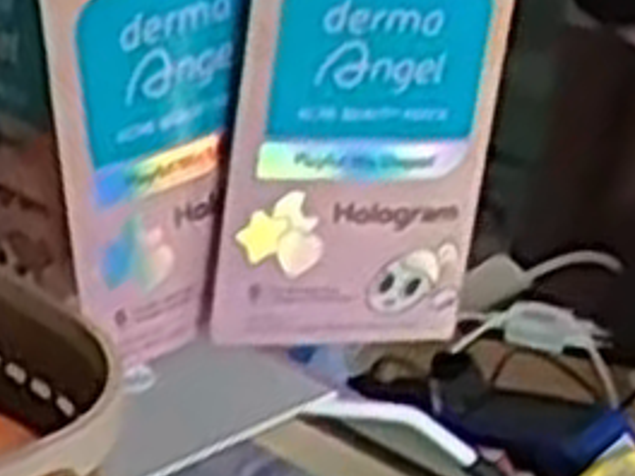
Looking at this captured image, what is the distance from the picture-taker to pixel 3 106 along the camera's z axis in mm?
488

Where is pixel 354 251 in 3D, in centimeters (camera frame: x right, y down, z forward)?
(1.0, 0.4, 50.9)

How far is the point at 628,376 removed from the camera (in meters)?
1.251

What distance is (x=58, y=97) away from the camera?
1.506 feet

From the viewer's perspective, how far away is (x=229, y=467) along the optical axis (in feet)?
2.555

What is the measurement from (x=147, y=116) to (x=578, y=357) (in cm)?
85.0

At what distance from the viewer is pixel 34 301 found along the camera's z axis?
1.624 ft

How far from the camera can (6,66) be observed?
1.580ft

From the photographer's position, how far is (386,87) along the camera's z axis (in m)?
0.495

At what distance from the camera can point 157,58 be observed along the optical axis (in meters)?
0.472

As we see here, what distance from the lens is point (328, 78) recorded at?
49.0cm

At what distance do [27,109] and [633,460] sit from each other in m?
0.585

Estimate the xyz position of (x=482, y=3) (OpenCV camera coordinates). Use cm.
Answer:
(4.5, -6.4, 49.6)

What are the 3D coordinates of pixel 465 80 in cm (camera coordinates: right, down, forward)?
(4.1, -4.4, 50.1)

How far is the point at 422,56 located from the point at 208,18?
0.061 meters
